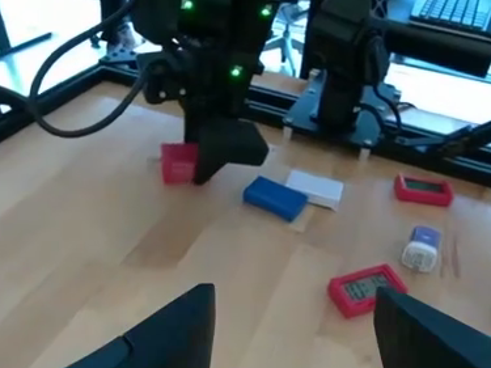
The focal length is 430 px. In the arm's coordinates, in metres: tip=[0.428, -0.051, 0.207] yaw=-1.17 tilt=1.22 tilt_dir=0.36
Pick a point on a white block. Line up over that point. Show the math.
White block: at (318, 187)
Going straight down, the gripper lands: below the picture
Error right in the picture: about 0.084 m
Error up in the picture: about 0.329 m
Picture right, in the arm's axes = (cos(yaw), sin(yaw)) = (cos(-1.17), sin(-1.17)) = (0.390, -0.921)
Picture up, in the arm's axes = (-sin(yaw), cos(yaw)) = (0.921, 0.390)
Move = error right * picture right + error up * picture up = 0.084 * (0.390, -0.921) + 0.329 * (0.921, 0.390) = (0.336, 0.051) m
Goal = tip + move = (0.428, -0.051) + (0.336, 0.051) = (0.764, 0.000) m
Distance to move = sqrt(0.336^2 + 0.051^2) = 0.340 m
Lined up before the move (within 0.02 m)? 0.340 >= 0.02, so no
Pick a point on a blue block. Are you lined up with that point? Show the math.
Blue block: at (274, 197)
Going straight down, the gripper lands: below the picture
Error right in the picture: about 0.033 m
Error up in the picture: about 0.304 m
Picture right, in the arm's axes = (cos(yaw), sin(yaw)) = (cos(-1.17), sin(-1.17)) = (0.390, -0.921)
Picture up, in the arm's axes = (-sin(yaw), cos(yaw)) = (0.921, 0.390)
Move = error right * picture right + error up * picture up = 0.033 * (0.390, -0.921) + 0.304 * (0.921, 0.390) = (0.293, 0.088) m
Goal = tip + move = (0.428, -0.051) + (0.293, 0.088) = (0.721, 0.037) m
Distance to move = sqrt(0.293^2 + 0.088^2) = 0.306 m
Lined up (within 0.02 m)? 0.306 >= 0.02, so no
